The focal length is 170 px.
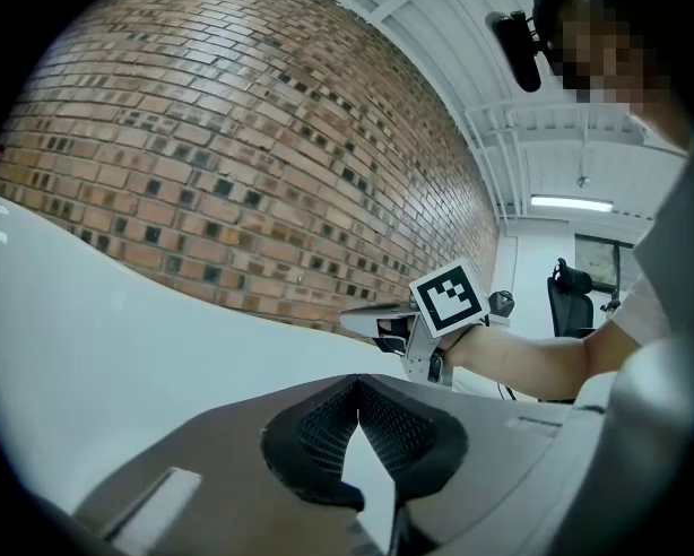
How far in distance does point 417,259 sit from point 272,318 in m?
0.802

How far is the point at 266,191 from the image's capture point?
1.460ft

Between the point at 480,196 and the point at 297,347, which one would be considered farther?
the point at 480,196

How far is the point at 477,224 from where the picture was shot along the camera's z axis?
1638mm

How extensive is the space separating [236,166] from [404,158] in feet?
2.547

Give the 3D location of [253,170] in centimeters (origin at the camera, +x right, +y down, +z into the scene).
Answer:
(-27.0, -31.5, 41.3)

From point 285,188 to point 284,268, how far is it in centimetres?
25.0

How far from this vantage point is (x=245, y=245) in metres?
0.440

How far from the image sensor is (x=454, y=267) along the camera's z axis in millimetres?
149

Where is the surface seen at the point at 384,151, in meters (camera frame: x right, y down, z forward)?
(0.172, -0.587, 0.677)

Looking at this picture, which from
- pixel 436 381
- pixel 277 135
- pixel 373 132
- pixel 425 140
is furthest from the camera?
pixel 425 140

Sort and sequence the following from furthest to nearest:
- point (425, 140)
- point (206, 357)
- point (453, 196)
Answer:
point (453, 196)
point (425, 140)
point (206, 357)

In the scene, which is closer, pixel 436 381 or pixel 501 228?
pixel 436 381

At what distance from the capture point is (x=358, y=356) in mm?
589

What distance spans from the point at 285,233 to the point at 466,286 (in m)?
0.491

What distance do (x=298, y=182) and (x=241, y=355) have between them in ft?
1.790

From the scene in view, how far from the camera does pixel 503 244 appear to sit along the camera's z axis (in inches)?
104.77

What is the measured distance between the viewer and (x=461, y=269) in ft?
0.479

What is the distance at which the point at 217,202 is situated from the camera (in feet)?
1.236

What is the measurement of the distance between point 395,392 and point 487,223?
291.0cm

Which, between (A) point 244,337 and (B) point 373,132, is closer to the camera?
(A) point 244,337

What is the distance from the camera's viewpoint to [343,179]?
0.581 m

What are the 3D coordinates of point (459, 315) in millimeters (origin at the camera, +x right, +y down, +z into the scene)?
(108, 36, 143)
